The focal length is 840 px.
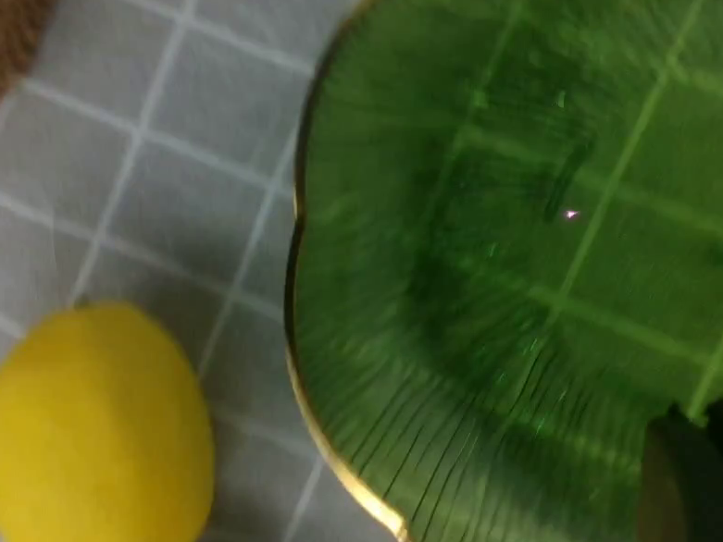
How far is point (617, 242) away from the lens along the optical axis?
255mm

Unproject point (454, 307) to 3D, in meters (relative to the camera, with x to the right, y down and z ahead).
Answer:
(0.029, 0.011, 0.260)

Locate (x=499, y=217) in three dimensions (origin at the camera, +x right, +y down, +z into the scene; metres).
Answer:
(0.043, -0.016, 0.259)

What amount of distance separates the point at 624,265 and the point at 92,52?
0.618ft

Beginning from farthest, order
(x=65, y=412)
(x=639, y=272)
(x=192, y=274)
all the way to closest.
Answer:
(x=192, y=274), (x=639, y=272), (x=65, y=412)

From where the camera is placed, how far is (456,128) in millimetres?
254

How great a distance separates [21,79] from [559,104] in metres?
0.18

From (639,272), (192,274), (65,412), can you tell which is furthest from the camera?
(192,274)

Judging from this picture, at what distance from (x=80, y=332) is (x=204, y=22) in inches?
4.46

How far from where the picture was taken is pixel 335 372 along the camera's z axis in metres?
0.25

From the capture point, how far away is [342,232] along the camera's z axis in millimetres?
248

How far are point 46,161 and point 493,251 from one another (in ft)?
0.52

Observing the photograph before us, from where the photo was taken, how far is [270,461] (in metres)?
0.28

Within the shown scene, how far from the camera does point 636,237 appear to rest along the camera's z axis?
25.4cm

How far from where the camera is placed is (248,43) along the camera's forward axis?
0.915 feet

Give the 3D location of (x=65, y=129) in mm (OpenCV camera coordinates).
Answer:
(-102, -49, 291)

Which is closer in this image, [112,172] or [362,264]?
[362,264]

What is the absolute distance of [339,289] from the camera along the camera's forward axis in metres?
0.25

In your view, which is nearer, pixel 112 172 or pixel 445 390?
pixel 445 390

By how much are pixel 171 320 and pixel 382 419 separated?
8.5cm

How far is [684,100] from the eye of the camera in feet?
0.82
